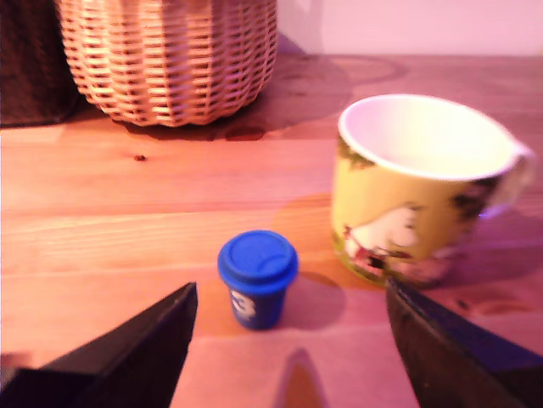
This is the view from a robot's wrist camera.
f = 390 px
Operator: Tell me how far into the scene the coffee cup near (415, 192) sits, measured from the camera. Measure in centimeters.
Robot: The coffee cup near (415, 192) appears at a camera distance of 16.3cm.
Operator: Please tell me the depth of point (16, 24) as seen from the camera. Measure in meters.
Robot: Point (16, 24) sits 0.290m from the camera.
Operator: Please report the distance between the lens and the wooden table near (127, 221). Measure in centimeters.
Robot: From where the picture was taken, the wooden table near (127, 221) is about 24.5cm away.
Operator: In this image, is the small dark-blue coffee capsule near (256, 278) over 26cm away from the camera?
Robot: No.
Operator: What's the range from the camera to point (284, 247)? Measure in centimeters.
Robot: From the viewpoint of this photo, point (284, 247) is 17.1cm away.
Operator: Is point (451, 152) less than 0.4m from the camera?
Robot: Yes.
